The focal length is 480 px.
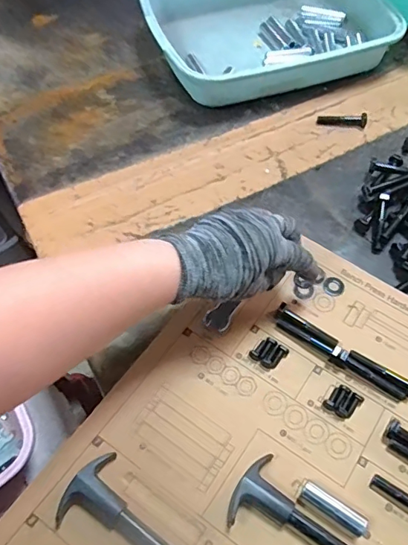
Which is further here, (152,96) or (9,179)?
(152,96)

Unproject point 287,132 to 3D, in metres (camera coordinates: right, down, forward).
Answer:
(0.104, -0.175, 0.601)

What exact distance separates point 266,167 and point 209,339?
0.795ft

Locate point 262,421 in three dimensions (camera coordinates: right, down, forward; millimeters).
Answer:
(48, 121, 389)

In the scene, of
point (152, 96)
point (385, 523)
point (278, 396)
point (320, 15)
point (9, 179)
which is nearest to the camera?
point (385, 523)

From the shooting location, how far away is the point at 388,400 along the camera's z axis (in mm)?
399

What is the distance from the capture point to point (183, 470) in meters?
0.370

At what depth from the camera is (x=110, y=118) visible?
0.613 metres

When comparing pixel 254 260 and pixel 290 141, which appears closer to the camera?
pixel 254 260

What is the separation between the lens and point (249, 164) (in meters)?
0.570

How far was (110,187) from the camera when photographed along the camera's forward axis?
1.795ft

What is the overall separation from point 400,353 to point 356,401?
2.65 inches

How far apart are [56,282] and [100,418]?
5.66 inches

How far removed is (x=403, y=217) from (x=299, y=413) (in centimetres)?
24.5

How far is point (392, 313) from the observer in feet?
1.457

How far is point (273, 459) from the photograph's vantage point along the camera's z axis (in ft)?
1.226

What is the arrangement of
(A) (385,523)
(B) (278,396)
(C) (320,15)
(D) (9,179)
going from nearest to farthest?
(A) (385,523) → (B) (278,396) → (D) (9,179) → (C) (320,15)

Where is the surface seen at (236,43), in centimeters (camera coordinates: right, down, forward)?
(4.8, -33.6, 71.3)

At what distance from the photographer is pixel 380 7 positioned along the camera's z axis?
0.700 meters

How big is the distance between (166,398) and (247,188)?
26.3 cm

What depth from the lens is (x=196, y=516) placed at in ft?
1.148

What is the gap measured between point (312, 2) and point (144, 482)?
71.5cm
